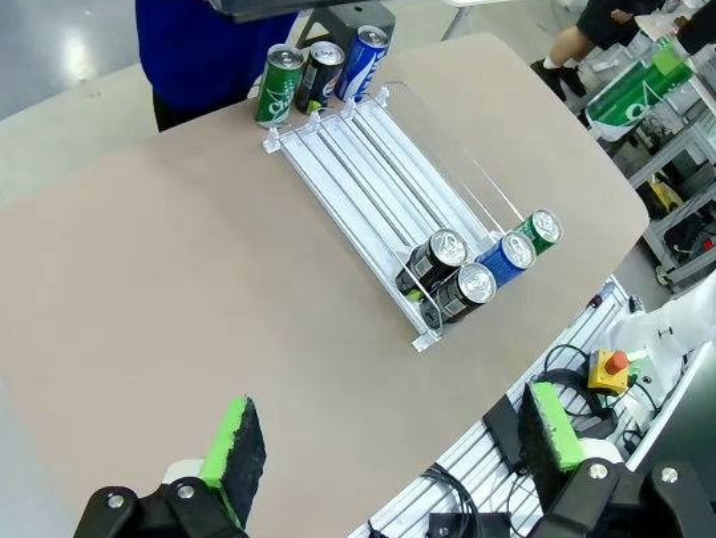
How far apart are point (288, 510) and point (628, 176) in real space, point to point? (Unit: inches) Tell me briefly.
104.4 in or so.
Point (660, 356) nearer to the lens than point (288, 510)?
Nope.
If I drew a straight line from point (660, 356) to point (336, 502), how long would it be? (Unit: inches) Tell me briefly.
Around 28.1 in, point to point.
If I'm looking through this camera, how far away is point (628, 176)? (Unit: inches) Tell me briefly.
Maybe 95.5 in.
